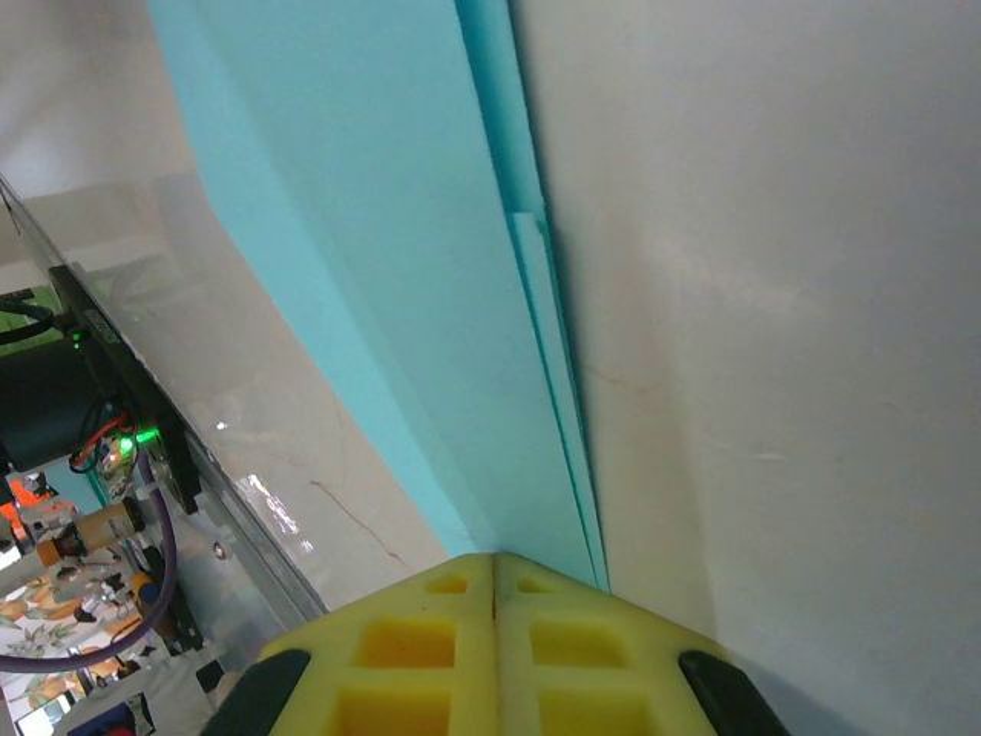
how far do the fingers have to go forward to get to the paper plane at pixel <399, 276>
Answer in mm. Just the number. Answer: 11
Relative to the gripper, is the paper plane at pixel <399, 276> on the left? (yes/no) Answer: yes
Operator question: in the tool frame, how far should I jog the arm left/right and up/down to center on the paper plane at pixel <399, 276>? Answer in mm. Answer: 14 to the left / 46 up
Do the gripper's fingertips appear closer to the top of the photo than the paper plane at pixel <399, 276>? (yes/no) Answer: no
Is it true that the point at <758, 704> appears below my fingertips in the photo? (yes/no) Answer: yes
